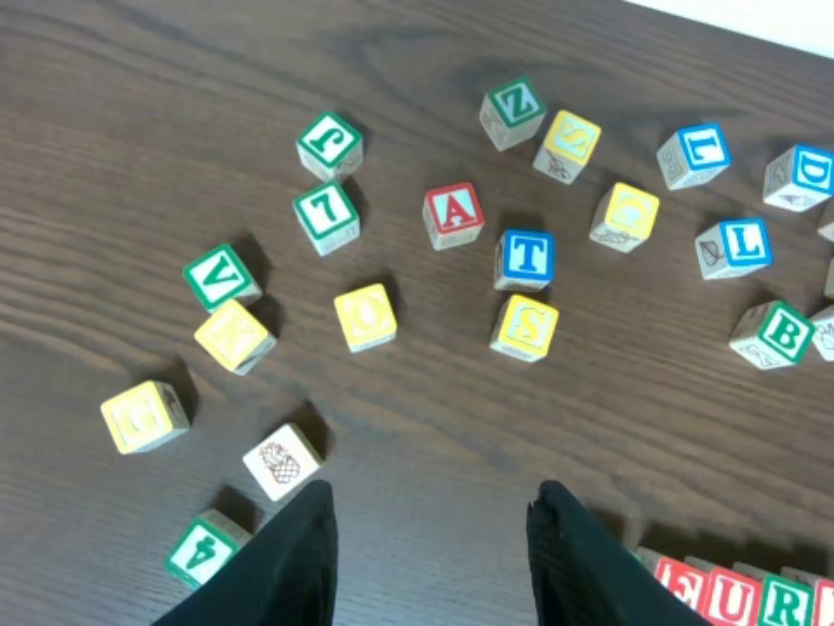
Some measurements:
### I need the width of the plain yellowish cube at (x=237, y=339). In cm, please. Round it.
3

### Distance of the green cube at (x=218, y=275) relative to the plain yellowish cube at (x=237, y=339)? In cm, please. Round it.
4

